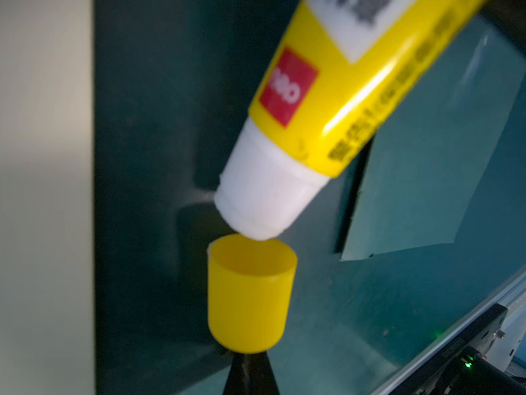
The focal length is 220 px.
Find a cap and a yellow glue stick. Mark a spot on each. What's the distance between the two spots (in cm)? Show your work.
Cap: at (264, 173), depth ~ 5.2 cm
Yellow glue stick: at (310, 107), depth ~ 4.6 cm
Offset in the image plane ~ 1.5 cm
Depth offset = 5.2 - 4.6 = 0.6 cm
Total distance = sqrt(offset in the image plane**2 + depth offset**2) = sqrt(1.5**2 + 0.6**2) = 1.6 cm
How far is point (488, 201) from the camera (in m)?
0.16
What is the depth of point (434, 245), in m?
0.14
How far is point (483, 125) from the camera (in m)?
0.12
